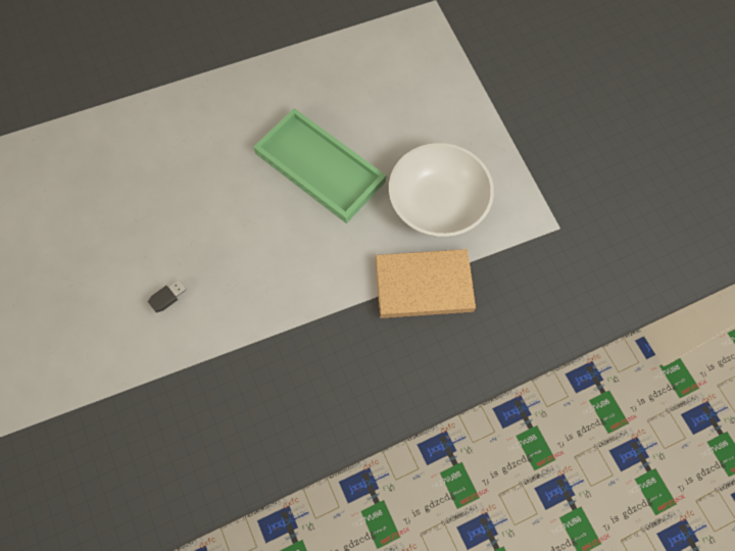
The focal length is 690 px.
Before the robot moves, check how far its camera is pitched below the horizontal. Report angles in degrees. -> 69 deg
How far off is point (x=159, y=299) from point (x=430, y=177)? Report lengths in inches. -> 11 inches
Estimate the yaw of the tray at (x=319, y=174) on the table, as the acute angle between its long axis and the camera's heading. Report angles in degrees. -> 51 deg
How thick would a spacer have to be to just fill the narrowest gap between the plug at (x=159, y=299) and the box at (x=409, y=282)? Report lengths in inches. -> 7 inches
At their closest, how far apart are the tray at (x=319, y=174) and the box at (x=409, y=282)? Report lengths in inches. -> 2 inches
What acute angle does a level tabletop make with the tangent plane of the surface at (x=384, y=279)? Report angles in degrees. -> 1 deg
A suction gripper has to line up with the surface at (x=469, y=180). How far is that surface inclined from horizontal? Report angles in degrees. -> 45 deg
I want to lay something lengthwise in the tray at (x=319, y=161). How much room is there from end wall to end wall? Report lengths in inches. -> 5 inches
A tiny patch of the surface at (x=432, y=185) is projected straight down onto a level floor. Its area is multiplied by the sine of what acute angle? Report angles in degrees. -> 90 deg
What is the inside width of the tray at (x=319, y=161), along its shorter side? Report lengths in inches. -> 2 inches
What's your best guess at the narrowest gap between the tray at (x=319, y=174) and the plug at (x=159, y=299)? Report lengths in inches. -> 6 inches
